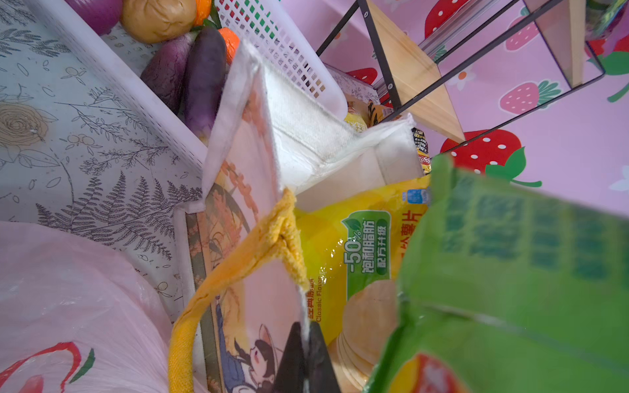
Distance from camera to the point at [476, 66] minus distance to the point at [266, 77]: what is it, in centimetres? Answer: ~50.7 centimeters
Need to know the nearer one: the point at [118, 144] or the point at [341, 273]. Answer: the point at [341, 273]
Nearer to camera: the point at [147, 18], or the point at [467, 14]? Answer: the point at [147, 18]
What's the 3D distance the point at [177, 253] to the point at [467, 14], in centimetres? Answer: ~79.6 centimeters
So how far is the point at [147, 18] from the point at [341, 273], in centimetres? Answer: ~33.0 centimeters
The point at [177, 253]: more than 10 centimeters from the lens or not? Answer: yes
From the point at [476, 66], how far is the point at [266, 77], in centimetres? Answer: ~72.0 centimeters
